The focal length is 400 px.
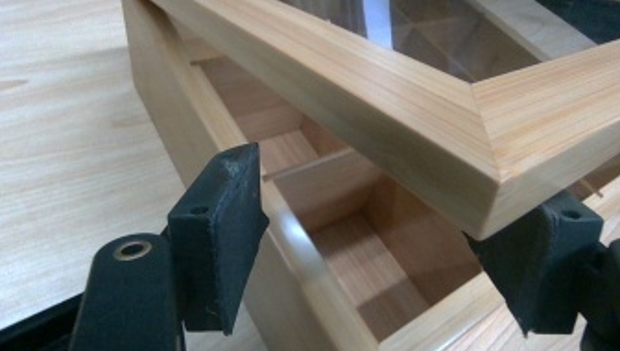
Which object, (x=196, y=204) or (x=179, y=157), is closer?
(x=196, y=204)

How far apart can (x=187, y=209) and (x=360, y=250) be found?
15.6 centimetres

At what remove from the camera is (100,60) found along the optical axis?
0.274 meters

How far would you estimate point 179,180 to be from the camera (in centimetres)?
22.8

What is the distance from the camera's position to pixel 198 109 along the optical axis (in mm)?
161

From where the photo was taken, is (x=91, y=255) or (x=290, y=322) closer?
(x=290, y=322)

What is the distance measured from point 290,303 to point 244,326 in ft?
0.207

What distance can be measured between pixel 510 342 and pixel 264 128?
7.04 inches

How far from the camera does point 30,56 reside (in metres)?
0.264

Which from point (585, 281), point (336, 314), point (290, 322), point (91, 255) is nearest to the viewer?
point (585, 281)

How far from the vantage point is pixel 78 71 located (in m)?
0.264

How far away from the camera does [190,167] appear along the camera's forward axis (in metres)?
0.199

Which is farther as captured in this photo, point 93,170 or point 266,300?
point 93,170

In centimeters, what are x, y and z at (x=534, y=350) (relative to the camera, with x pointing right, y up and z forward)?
(11.6, -9.0, 20.4)

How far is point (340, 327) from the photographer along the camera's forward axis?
11.7 cm

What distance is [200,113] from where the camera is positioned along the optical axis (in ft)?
0.525

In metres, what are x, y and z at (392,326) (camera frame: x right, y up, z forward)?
(0.040, -0.073, 0.195)

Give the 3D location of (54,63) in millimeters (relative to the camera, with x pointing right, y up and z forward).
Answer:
(-166, 73, 265)

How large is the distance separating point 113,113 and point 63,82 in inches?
1.62

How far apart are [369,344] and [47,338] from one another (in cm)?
8.2

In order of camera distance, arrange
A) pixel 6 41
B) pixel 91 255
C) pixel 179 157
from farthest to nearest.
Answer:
pixel 6 41
pixel 179 157
pixel 91 255

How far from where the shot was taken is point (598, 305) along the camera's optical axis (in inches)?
2.56

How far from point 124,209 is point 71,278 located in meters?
0.040
